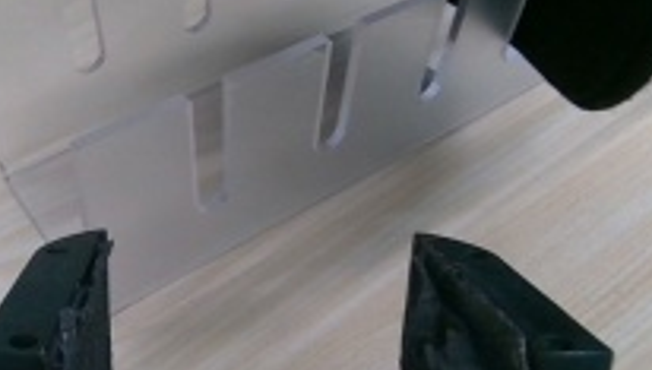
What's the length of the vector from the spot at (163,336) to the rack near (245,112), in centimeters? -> ~6.8 centimeters.
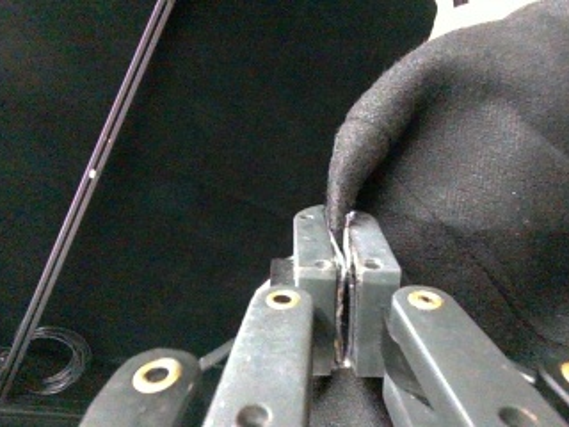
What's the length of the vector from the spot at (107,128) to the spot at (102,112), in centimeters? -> ~4.5 centimeters.
